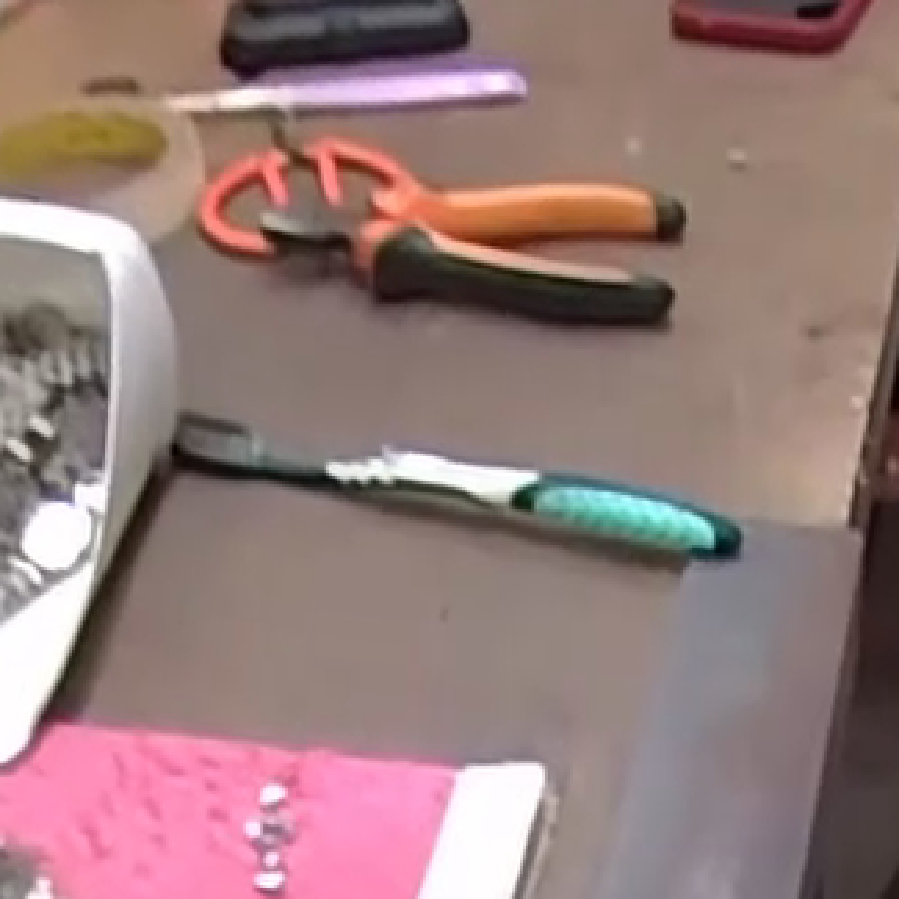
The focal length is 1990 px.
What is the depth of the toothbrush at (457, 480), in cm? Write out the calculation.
Opposite edges: (174, 431), (744, 539)
Real span across the line of sight ~ 17.8 cm
Span in pixels = sqrt((744 - 174)**2 + (539 - 431)**2) = 580 px
Distance = focal length * real span / span in pixels = 1990 * 17.8 / 580 = 61.1 cm
